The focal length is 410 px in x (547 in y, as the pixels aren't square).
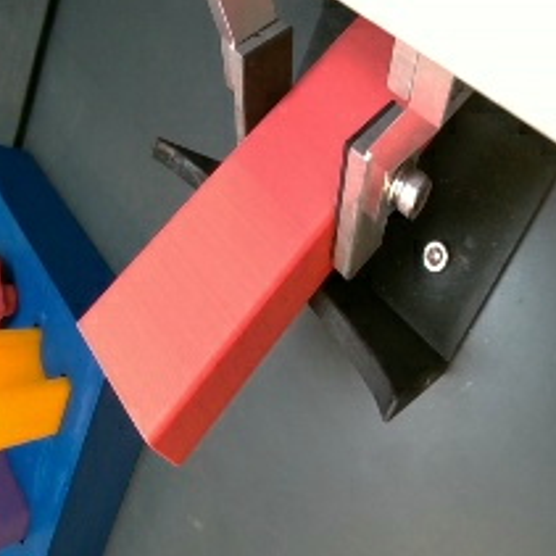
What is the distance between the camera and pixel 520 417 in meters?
0.161

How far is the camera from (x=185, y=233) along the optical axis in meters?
0.133

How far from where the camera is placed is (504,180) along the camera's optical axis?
0.159m

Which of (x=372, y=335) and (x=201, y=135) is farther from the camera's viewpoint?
(x=201, y=135)

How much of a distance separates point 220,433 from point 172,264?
13.7 cm

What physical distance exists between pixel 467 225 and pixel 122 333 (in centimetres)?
13.3

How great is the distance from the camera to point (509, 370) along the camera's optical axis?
16.3cm

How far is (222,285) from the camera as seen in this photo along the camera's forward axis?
0.402ft

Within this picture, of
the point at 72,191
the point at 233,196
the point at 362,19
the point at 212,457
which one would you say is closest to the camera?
the point at 233,196

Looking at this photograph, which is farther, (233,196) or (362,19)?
(362,19)

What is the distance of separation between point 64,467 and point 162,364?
17.4 cm

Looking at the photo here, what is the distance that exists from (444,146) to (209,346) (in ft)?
0.389

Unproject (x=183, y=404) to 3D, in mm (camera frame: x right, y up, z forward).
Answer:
(-26, -26, 112)

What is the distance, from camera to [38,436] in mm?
238

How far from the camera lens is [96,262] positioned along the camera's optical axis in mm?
298

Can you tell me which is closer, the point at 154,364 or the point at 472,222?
the point at 154,364

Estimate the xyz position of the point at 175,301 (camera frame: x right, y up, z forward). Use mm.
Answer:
(-30, -5, 122)

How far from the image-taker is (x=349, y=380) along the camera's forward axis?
0.201 meters

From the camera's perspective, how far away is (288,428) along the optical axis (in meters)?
0.218

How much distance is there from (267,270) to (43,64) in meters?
0.339

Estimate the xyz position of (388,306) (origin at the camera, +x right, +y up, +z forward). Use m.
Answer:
(0.048, -0.010, 0.180)

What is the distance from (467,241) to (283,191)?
81mm

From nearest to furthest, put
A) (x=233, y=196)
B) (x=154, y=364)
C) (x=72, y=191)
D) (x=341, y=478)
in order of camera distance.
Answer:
(x=154, y=364), (x=233, y=196), (x=341, y=478), (x=72, y=191)
